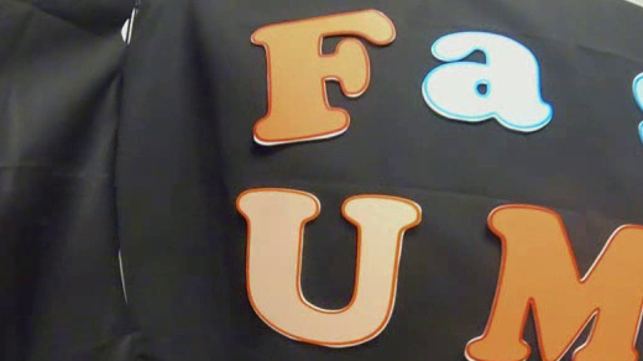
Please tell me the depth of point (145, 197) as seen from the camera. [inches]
Around 31.1in.
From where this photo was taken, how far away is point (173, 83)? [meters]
Maybe 0.840m.
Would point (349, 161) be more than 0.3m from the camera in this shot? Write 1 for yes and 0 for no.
1
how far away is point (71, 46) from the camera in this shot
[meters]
I'd estimate 0.676m.
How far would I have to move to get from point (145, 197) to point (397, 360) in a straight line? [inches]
Around 24.9in.
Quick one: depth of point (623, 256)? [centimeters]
Estimated at 55.0cm.
